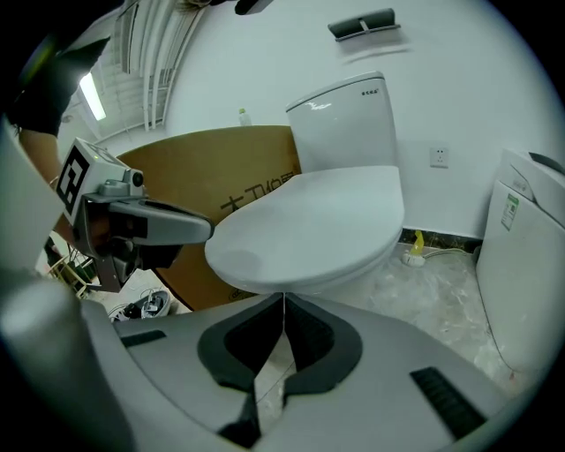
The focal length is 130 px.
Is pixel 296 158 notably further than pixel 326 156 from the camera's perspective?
Yes

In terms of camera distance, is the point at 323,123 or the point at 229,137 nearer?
the point at 229,137

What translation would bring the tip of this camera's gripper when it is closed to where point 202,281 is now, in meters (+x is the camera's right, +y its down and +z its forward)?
(-0.206, 0.089, 0.193)

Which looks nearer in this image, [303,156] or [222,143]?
[222,143]

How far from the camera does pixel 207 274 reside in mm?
309

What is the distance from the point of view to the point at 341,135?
1.158 ft

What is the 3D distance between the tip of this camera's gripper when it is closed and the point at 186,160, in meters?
0.342

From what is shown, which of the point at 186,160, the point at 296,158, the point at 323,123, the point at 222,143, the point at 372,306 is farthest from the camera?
the point at 296,158

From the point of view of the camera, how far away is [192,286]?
280 millimetres

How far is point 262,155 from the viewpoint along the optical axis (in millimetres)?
418

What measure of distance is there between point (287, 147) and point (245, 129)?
0.644ft

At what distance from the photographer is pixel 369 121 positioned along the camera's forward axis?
0.919 feet

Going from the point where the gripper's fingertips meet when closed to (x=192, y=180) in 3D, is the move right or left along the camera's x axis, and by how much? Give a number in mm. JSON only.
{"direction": "left", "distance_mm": 216}

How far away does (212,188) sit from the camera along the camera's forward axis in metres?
0.317

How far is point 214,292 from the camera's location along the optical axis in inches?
12.75

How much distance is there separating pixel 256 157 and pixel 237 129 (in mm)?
107

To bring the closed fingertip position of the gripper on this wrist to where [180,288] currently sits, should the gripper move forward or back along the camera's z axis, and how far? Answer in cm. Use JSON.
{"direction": "forward", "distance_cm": 15.2}

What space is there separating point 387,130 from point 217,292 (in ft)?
2.153

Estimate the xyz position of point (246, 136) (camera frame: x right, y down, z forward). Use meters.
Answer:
(-0.118, -0.280, 0.360)

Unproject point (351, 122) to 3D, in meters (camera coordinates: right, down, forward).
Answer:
(0.199, -0.310, 0.311)

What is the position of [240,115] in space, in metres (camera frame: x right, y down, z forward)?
(-0.215, -0.541, 0.519)

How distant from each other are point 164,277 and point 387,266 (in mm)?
802

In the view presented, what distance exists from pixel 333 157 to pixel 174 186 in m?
0.468

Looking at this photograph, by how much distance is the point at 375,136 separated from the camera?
29.2cm

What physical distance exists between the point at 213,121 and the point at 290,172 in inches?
50.04

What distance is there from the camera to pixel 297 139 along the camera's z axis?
0.459m

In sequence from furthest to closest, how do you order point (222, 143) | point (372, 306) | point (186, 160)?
1. point (372, 306)
2. point (222, 143)
3. point (186, 160)
